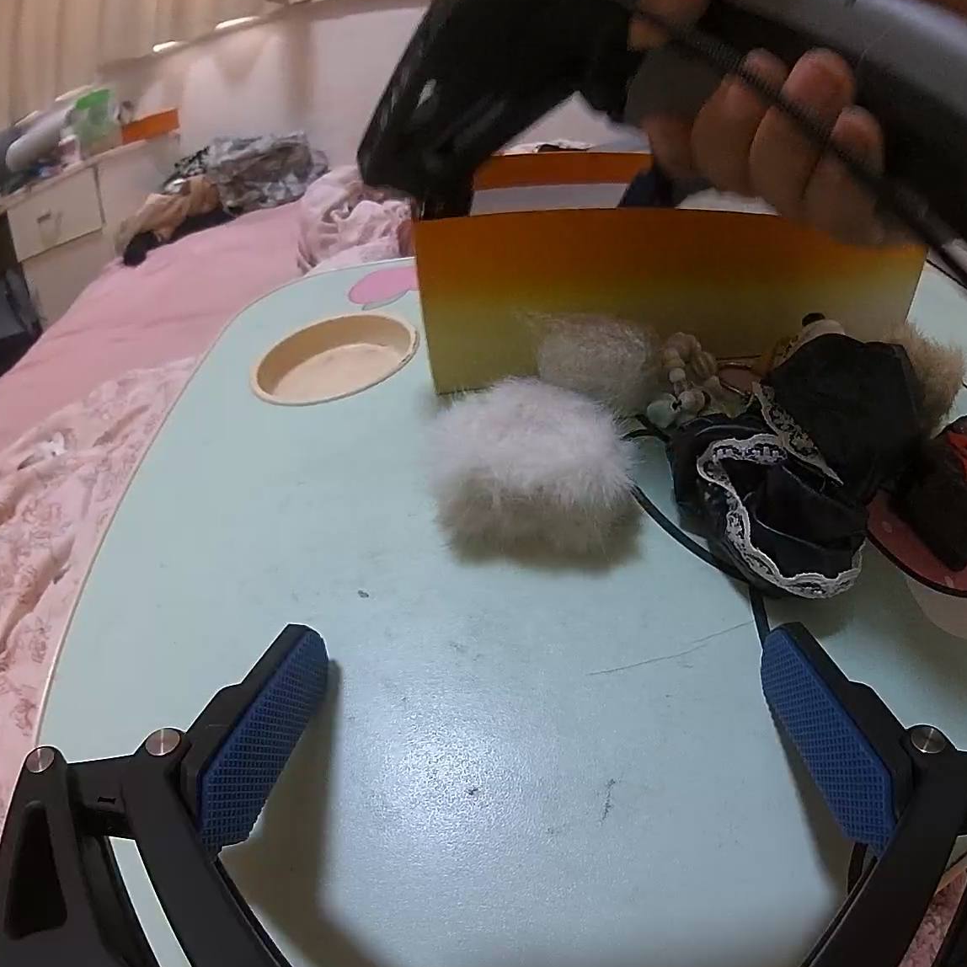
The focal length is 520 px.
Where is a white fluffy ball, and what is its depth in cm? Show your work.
Position in the image: (529, 460)
Edge pixels: (431, 467), (630, 467)
Size in pixels = 630 - 431 = 199 px
True size ≈ 5.0 cm
Depth = focal length × true size / size in pixels = 520 × 5.0 / 199 = 13.1 cm
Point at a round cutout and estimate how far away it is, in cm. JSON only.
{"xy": [333, 357], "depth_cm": 23.2}
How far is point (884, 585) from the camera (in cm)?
12.6
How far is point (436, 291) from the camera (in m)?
0.161
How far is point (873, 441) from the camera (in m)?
0.119
